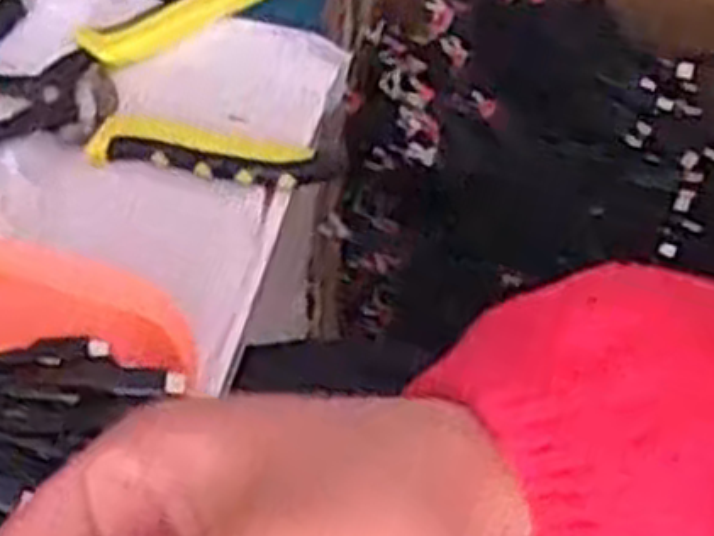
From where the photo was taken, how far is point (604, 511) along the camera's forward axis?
0.280 m

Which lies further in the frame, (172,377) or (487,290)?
(487,290)

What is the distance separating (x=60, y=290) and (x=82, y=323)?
0.014m

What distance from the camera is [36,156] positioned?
0.525 metres

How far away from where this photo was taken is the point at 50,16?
571mm

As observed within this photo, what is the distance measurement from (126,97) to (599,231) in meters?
0.216

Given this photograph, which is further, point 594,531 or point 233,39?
point 233,39

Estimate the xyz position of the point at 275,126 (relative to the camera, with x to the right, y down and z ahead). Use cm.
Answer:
(-3.4, -5.9, 55.5)

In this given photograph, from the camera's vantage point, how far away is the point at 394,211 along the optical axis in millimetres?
611

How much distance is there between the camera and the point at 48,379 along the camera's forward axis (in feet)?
1.500

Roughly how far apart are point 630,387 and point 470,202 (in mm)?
325

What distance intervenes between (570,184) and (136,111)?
0.649ft

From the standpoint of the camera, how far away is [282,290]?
67.2 cm

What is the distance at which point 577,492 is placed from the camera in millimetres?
280

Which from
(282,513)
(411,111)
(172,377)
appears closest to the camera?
(282,513)

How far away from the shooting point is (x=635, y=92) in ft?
2.105

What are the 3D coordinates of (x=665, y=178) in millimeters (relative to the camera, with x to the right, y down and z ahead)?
(138, -39, 617)

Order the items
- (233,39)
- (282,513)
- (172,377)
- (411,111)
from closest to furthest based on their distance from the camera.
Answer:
(282,513), (172,377), (233,39), (411,111)

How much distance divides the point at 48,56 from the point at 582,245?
248 mm

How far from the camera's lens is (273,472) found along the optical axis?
265mm

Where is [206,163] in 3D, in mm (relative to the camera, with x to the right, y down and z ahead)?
(-60, -42, 530)

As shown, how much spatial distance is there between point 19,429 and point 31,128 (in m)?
0.154
